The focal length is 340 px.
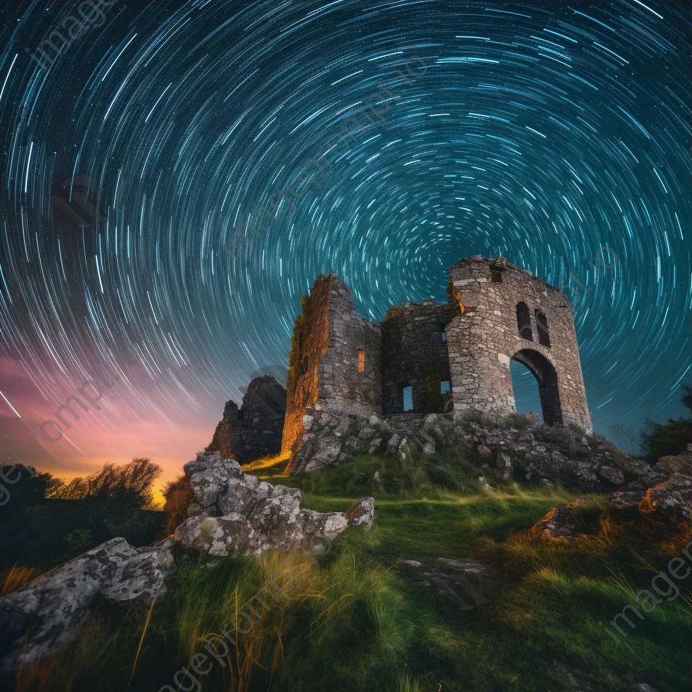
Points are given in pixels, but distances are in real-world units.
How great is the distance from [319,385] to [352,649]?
12.5m

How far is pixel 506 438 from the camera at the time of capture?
441 inches

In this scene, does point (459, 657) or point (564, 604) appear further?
point (564, 604)

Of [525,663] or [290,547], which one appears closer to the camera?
[525,663]

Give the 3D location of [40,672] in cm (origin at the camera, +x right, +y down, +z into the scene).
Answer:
(-178, 191, 197)

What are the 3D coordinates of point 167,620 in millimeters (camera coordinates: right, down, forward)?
(-1418, 2179, 2684)

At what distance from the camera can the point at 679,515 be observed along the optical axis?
392 cm

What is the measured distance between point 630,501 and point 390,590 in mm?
3690

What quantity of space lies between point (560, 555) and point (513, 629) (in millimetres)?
1701

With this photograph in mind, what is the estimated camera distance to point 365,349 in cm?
1766

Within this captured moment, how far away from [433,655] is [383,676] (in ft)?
1.49

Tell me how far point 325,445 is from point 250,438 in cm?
959

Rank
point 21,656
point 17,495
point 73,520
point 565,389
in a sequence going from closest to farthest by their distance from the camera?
point 21,656 < point 73,520 < point 17,495 < point 565,389

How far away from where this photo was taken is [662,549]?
143 inches

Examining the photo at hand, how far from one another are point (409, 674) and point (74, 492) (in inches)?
492

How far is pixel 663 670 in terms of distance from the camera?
2.33 m

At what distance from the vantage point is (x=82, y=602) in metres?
2.76

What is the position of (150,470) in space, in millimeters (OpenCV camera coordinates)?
(-6719, 4282, 11617)

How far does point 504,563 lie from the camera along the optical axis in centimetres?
420

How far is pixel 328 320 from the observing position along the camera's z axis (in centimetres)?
1631

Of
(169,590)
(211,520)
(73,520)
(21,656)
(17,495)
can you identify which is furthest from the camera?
(17,495)

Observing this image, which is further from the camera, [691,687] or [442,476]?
[442,476]

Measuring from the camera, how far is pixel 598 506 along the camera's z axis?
15.9 ft
